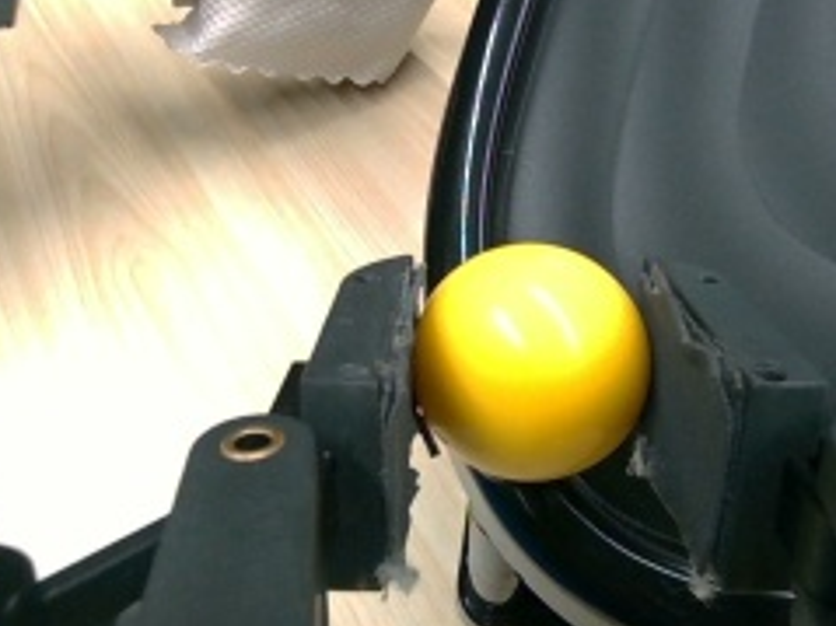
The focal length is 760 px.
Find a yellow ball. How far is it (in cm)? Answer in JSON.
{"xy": [533, 344], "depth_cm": 9.1}
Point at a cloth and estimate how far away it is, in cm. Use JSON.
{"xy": [302, 15], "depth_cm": 27.5}
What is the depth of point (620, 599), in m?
0.096
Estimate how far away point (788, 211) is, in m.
0.149
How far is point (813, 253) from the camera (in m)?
0.144
